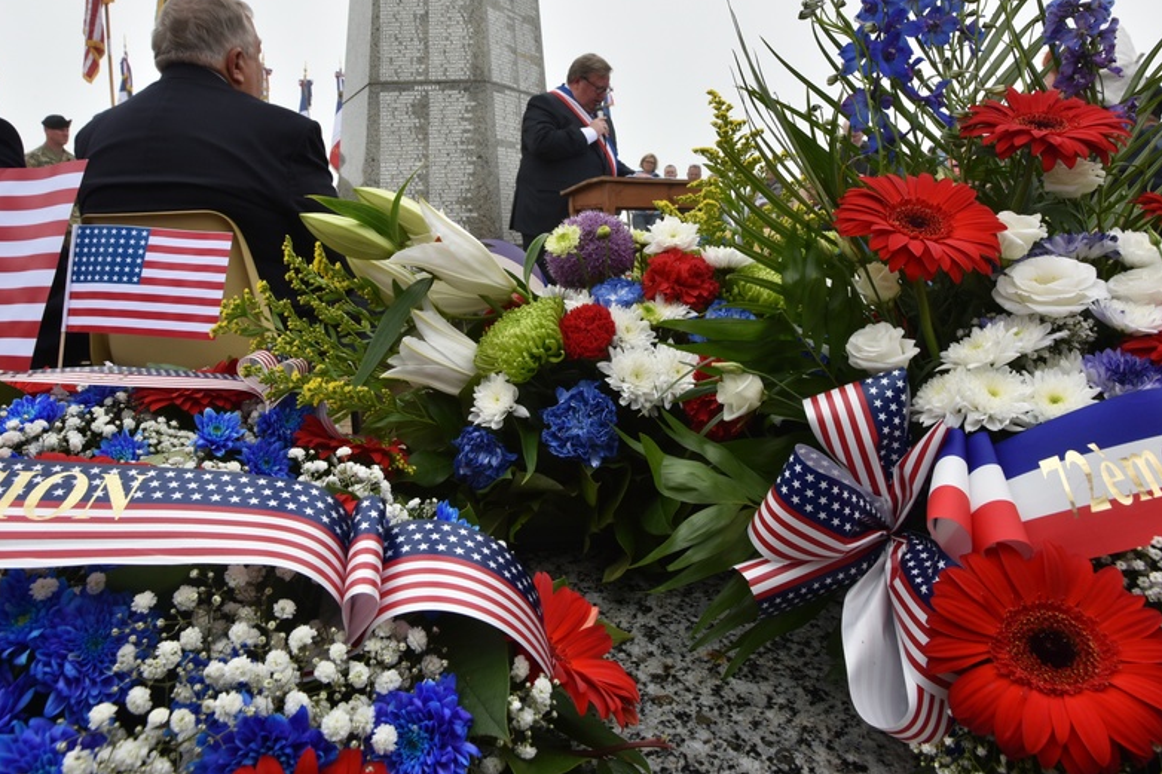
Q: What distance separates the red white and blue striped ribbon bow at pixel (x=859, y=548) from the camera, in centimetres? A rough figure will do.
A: roughly 66 cm
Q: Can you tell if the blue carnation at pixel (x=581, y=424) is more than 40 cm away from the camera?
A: yes
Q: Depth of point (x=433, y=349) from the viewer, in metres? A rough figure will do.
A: roughly 0.87 m
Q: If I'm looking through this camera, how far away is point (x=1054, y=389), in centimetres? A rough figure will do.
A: roughly 66 cm
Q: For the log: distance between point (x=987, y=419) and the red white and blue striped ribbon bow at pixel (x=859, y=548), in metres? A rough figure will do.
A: roughly 0.11 m
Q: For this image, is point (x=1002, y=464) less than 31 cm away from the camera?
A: no
